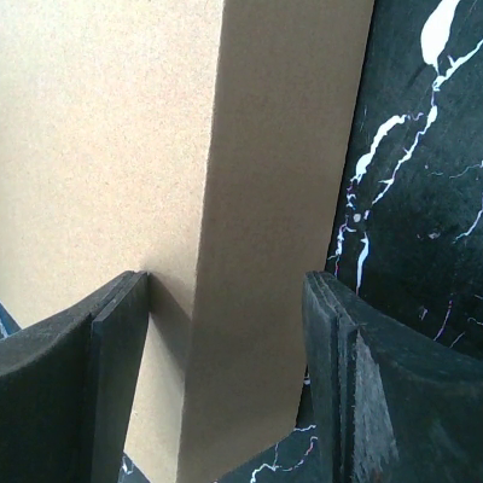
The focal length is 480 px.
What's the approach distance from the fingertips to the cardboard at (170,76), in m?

Looks like 0.030 metres.

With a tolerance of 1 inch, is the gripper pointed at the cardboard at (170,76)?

Nope.

